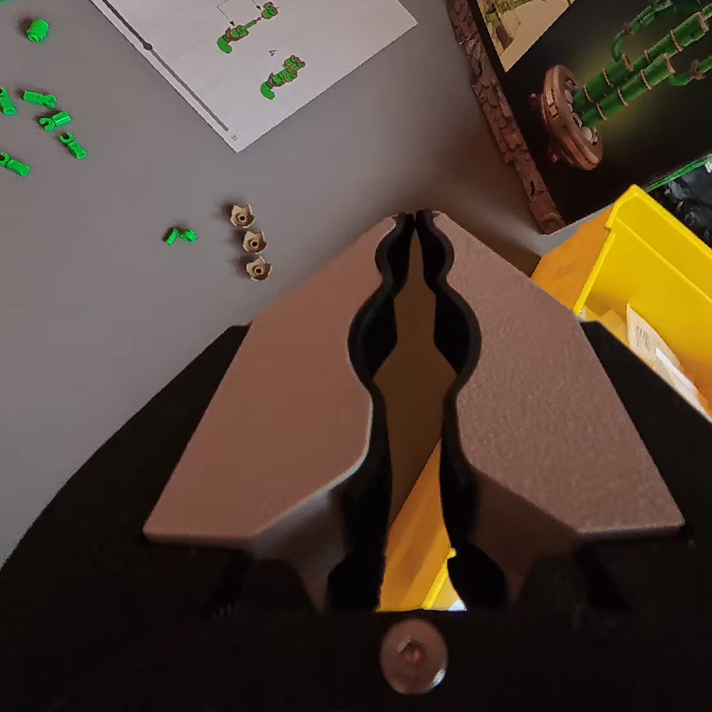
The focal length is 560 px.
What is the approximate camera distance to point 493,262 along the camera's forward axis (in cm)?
10.8

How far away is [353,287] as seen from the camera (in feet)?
0.344

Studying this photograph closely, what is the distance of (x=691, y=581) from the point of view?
0.197ft

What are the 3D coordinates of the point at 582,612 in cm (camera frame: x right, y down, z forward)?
(2.2, 2.4, 5.6)

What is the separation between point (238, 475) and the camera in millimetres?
77

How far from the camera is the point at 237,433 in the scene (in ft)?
0.269

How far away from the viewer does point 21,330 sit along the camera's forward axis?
304mm

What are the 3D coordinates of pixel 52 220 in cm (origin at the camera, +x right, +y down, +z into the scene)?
(-15.7, -7.7, 31.0)

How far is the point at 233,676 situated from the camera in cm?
5.6

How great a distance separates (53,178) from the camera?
31.1 centimetres

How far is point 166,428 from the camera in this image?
0.275 feet
